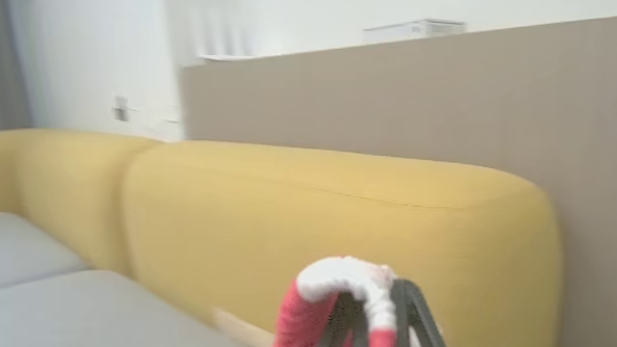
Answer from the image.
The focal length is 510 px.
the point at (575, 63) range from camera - 0.77 meters
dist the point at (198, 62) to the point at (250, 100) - 0.47 meters
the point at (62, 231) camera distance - 1.94 meters
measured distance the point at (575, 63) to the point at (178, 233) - 0.91 meters
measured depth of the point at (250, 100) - 1.50 meters
